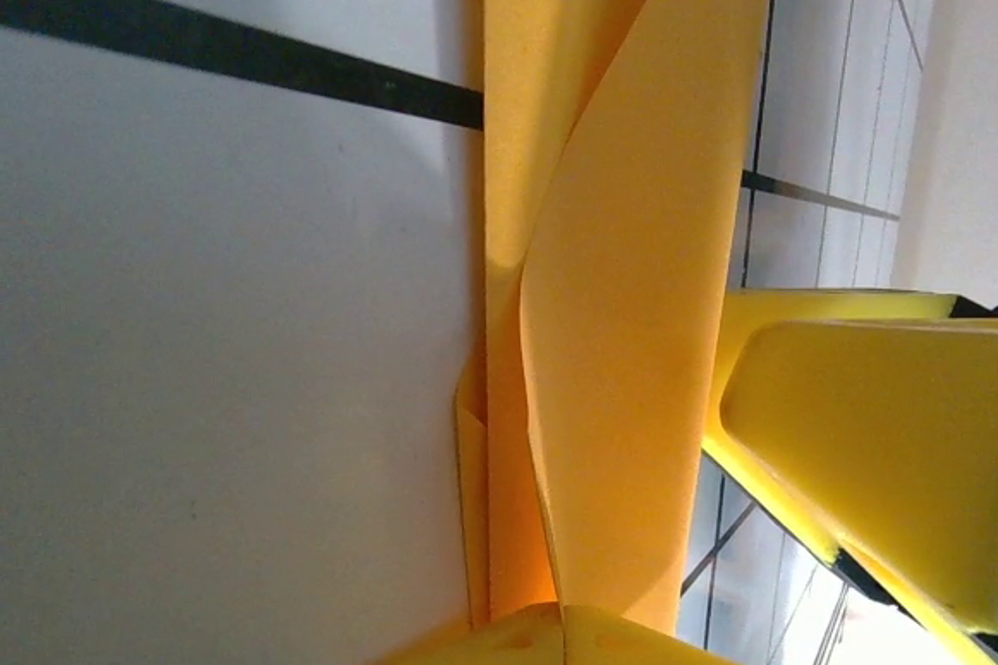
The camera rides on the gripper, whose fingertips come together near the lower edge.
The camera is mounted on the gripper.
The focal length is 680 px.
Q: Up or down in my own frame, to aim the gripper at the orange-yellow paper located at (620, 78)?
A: It's up in the gripper's frame.
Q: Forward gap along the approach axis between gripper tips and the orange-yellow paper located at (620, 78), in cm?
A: Something like 2.9 centimeters.
